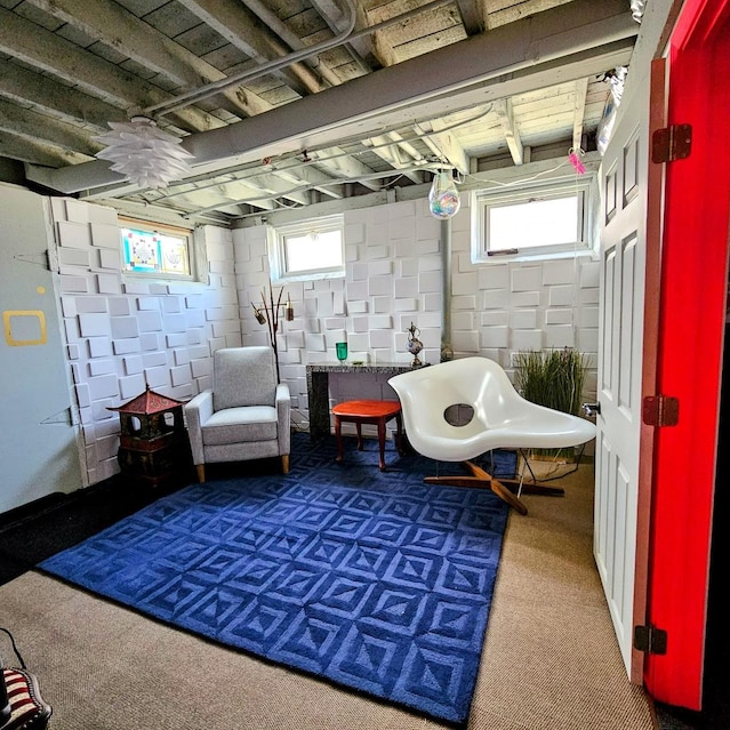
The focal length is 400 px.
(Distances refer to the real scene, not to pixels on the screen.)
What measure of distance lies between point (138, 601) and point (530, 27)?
2.82 metres

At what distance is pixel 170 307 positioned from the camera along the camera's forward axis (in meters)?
3.66

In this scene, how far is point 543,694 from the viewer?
50.1 inches

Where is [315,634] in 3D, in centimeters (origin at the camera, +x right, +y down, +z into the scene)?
(-19, 104, 155)

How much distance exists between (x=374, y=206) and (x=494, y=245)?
1140mm

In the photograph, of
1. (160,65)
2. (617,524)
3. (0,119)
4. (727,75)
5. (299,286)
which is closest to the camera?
(727,75)

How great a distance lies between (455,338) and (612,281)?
2.00 metres

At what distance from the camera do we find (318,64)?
6.03ft

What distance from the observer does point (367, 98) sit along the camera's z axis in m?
1.79

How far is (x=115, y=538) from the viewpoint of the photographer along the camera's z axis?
231 cm

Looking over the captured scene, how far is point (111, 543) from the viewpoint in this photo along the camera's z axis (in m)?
2.26

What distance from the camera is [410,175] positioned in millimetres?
3285

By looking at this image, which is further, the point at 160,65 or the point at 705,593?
the point at 160,65

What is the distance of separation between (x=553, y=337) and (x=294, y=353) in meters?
2.46

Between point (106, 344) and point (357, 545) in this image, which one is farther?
point (106, 344)

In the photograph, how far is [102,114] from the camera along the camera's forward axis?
214 centimetres

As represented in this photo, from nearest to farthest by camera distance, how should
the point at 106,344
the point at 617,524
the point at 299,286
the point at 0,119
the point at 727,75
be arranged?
the point at 727,75
the point at 617,524
the point at 0,119
the point at 106,344
the point at 299,286

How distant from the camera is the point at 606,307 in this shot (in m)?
1.67

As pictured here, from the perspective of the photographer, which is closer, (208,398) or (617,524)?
(617,524)

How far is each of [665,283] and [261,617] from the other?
186 centimetres

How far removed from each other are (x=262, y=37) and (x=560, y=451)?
320cm

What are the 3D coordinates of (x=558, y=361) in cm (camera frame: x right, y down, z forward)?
(150, -3, 309)

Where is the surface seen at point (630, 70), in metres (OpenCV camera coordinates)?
(1.03, -1.15, 1.55)
